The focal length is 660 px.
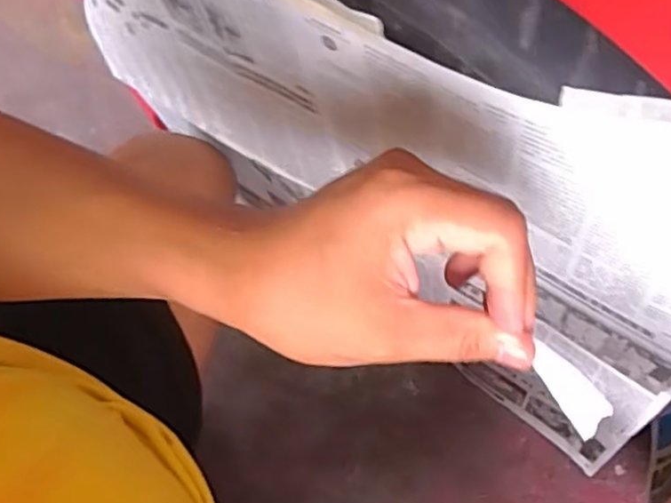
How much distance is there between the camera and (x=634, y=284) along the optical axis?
1.241 ft

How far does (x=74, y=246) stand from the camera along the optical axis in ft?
1.020

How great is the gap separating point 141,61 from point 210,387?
385 mm

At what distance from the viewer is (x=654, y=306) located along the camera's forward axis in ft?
1.257

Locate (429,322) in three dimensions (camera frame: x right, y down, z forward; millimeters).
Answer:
(37, 28, 257)

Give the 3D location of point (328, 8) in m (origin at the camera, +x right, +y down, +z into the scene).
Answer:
(-0.003, -0.133, 0.364)

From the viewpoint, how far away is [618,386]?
0.523 metres

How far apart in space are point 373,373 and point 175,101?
0.382 m

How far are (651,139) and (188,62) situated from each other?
0.400 metres

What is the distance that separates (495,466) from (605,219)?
47.8 centimetres

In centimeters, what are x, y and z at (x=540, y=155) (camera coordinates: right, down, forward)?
(11.0, -5.2, 34.0)

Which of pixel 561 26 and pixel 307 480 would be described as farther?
pixel 307 480

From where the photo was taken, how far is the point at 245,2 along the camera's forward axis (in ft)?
1.377

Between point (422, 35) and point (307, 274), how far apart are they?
0.150 meters

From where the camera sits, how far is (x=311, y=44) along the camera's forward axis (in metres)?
0.407

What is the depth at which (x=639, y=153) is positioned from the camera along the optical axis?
1.065 ft

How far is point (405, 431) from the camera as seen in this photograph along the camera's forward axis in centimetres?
78.6

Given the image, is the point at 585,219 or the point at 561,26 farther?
the point at 585,219

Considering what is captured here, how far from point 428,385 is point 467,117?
501mm

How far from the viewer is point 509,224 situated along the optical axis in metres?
0.235

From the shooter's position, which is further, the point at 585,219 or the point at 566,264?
the point at 566,264

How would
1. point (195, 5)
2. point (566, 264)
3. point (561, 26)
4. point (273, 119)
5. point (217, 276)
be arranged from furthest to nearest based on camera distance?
point (273, 119) → point (195, 5) → point (566, 264) → point (561, 26) → point (217, 276)

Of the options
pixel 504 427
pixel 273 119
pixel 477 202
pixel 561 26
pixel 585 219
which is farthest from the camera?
pixel 504 427
